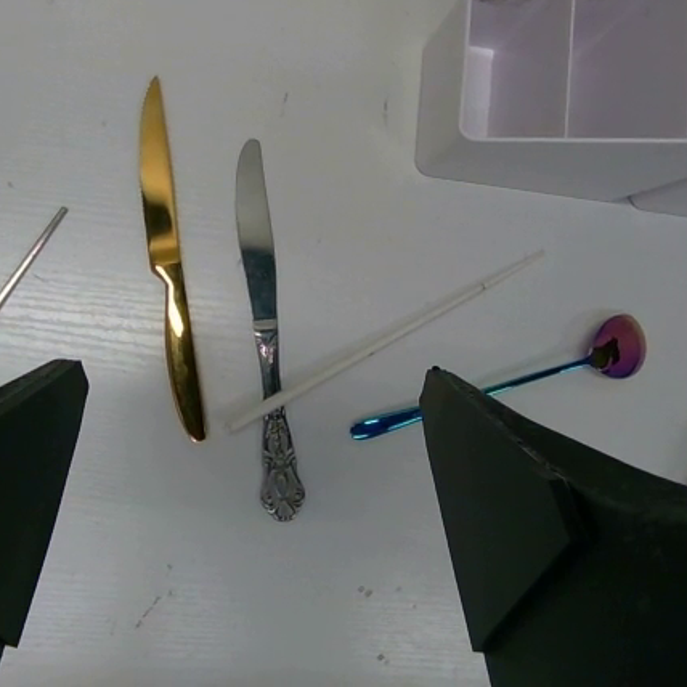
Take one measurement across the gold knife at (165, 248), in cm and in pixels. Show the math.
Actual span ~ 20.3 cm
Endpoints: (145, 98), (190, 437)
Span in pixels = sqrt((190 - 145)**2 + (437 - 98)**2) = 342 px
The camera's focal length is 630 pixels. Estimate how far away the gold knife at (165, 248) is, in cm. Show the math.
Distance from the camera = focal length * actual span / span in pixels = 630 * 20.3 / 342 = 37.4 cm
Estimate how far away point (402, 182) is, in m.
0.397
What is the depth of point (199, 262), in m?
0.377
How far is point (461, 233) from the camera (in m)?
0.400
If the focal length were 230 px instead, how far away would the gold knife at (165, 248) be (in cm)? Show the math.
Distance from the camera = focal length * actual span / span in pixels = 230 * 20.3 / 342 = 13.7 cm
